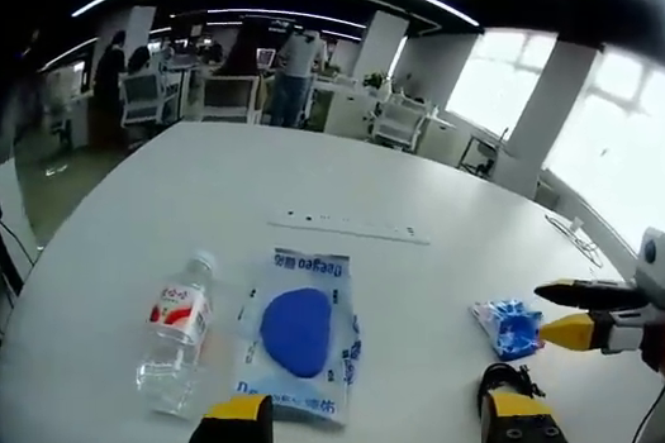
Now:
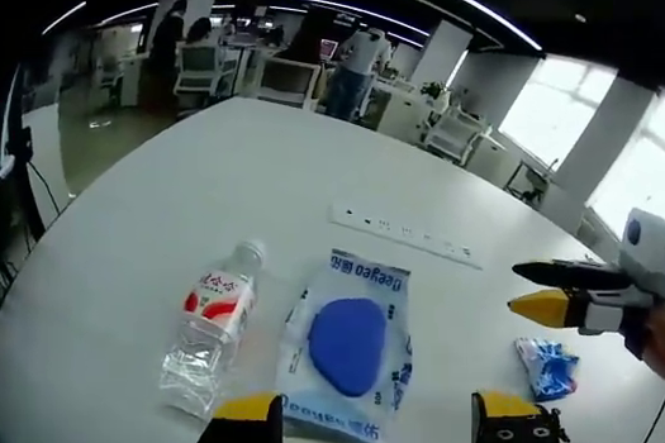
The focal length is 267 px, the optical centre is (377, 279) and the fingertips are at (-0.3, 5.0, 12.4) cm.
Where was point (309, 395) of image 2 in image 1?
[266, 380]
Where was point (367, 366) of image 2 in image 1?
[318, 348]
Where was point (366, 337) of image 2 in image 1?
[314, 322]
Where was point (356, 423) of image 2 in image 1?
[312, 401]
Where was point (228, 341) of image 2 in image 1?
[190, 342]
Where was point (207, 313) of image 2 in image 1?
[168, 320]
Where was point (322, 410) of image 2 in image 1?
[279, 392]
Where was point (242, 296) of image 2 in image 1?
[196, 302]
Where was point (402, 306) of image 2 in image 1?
[345, 290]
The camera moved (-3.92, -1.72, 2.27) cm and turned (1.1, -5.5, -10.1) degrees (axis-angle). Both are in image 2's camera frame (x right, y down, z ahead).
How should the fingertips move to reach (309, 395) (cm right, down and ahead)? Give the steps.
Same point in image 1: (266, 380)
Lens distortion: too large to triangulate
Estimated depth ≈ 20.3 cm
Right of the camera ≈ -5.7 cm
Down from the camera ≈ 9.7 cm
From the fingertips = (right, down, depth) - fingertips = (-5.7, 9.7, 20.3) - (-0.3, 5.0, 12.4) = (-5.4, 4.7, 7.9) cm
Would the fingertips close on that exact spot? no
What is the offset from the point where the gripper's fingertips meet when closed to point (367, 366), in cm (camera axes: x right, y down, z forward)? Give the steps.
Same point in image 1: (318, 348)
Lens distortion: too large to triangulate
Estimated depth ≈ 24.6 cm
Right of the camera ≈ -0.9 cm
Down from the camera ≈ 8.4 cm
From the fingertips = (right, down, depth) - fingertips = (-0.9, 8.4, 24.6) - (-0.3, 5.0, 12.4) = (-0.6, 3.4, 12.2) cm
Would the fingertips close on that exact spot? no
